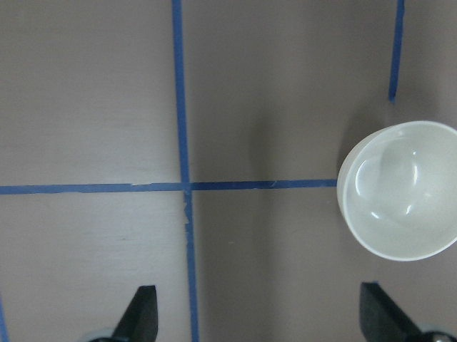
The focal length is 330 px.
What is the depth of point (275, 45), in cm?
36.2
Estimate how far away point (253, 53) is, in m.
0.362
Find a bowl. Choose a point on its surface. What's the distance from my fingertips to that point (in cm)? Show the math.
Where the fingertips would meet: pixel (256, 290), depth ≈ 16.0 cm
Bowl: pixel (397, 183), depth ≈ 40.2 cm
Ahead = object depth - fingertip depth = 40.2 - 16.0 = 24.2 cm
Right of the fingertips ≈ 19.0 cm
Down from the fingertips ≈ -4.4 cm
Distance = √(ahead² + right² + down²) = √(24.2² + 19.0² + (-4.4)²) = 31.1 cm
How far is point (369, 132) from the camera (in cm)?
39.3
